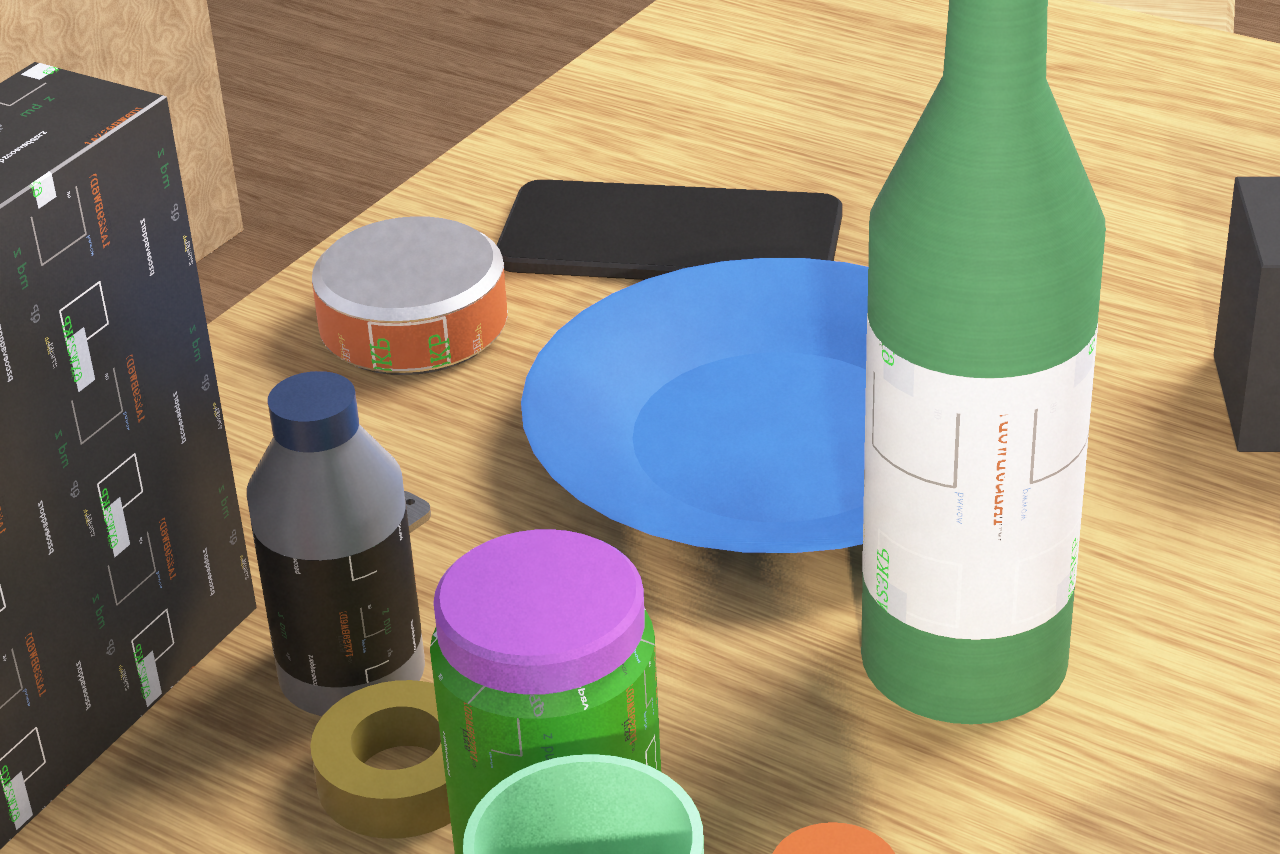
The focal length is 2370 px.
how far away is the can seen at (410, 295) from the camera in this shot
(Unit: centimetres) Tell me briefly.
I'd estimate 102.8 cm.
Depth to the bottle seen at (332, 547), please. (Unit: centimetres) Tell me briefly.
It's about 81.7 cm away.
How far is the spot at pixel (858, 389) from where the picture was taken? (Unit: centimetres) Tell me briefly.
I'd estimate 101.1 cm.
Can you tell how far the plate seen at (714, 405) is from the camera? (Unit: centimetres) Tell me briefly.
It's about 100.5 cm away.
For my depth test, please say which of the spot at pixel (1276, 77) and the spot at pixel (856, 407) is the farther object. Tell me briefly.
The spot at pixel (1276, 77).
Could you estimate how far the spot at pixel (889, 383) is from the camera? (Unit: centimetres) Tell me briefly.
The spot at pixel (889, 383) sits about 78.2 cm away.
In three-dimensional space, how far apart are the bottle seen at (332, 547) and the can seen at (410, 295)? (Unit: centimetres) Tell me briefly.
Around 23.3 cm, point to point.
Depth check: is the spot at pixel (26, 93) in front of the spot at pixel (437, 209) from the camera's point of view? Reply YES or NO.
YES.
